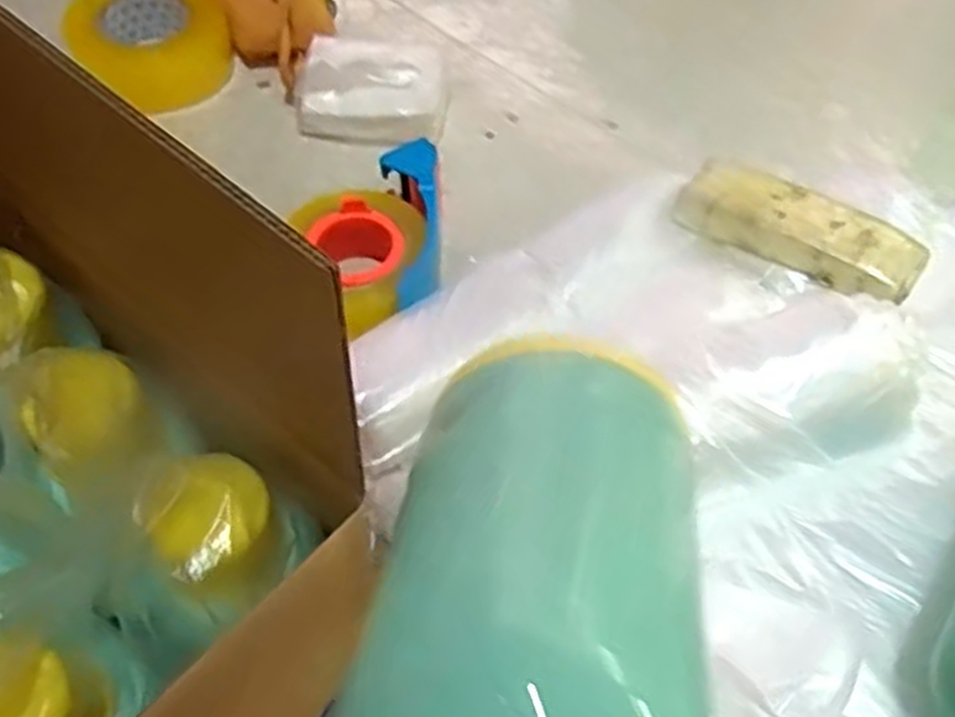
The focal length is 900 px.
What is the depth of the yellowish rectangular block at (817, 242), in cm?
63.2
